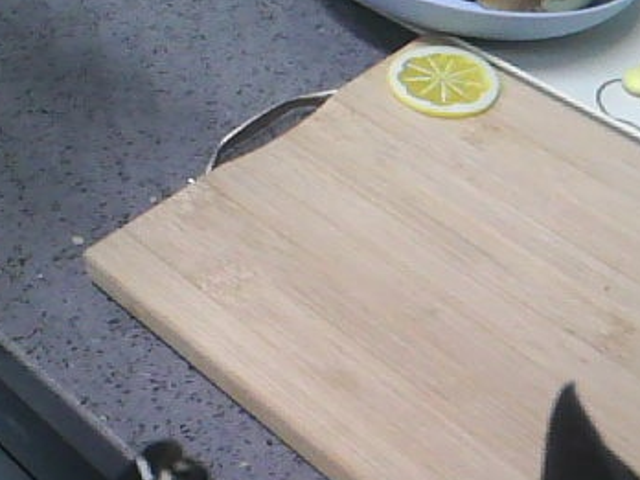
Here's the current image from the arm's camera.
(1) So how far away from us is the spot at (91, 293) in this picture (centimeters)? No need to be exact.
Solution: 38 centimeters
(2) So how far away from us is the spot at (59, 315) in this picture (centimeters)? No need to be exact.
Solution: 38 centimeters
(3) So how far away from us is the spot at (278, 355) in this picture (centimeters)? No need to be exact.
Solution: 35 centimeters
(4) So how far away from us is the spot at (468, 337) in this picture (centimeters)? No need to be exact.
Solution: 36 centimeters
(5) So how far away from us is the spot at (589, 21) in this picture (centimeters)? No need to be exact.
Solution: 50 centimeters
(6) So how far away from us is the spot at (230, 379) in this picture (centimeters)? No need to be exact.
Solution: 34 centimeters
